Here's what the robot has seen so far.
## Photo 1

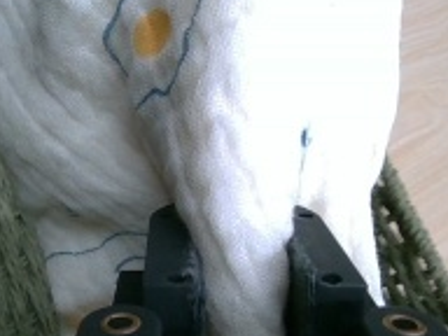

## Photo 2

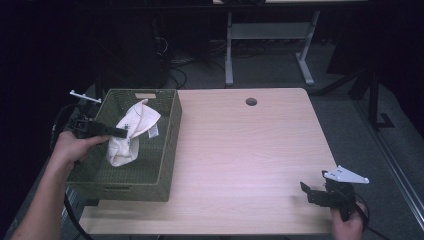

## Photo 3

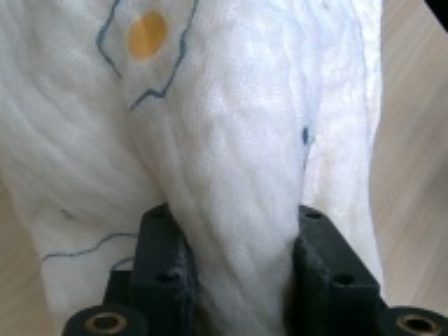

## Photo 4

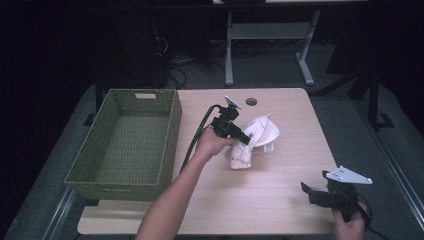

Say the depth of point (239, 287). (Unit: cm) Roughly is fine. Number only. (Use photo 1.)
9
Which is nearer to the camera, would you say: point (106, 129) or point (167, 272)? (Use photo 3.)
point (167, 272)
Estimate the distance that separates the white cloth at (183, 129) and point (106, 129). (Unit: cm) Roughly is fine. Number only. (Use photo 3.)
2
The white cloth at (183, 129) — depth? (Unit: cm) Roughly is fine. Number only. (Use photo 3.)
9
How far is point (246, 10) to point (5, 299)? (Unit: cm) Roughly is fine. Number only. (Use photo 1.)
19
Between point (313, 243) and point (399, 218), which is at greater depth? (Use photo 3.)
point (399, 218)
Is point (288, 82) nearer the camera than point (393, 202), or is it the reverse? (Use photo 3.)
point (288, 82)
